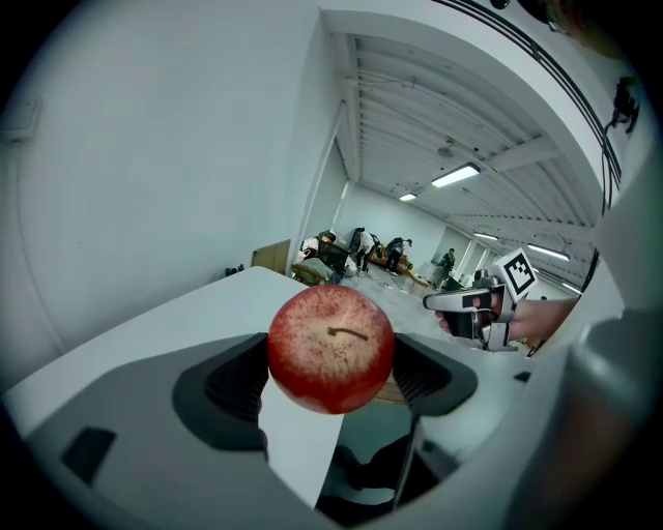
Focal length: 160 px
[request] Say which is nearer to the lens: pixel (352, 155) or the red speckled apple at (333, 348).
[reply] the red speckled apple at (333, 348)
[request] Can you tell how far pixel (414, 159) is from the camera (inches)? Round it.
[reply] ~95 in
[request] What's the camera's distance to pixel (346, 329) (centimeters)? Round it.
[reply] ~7 cm
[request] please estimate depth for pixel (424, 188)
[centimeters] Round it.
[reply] ~354 cm
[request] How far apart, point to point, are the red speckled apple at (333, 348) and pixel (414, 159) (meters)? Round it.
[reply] ~3.44 m
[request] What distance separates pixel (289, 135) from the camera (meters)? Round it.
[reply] ~0.82 m
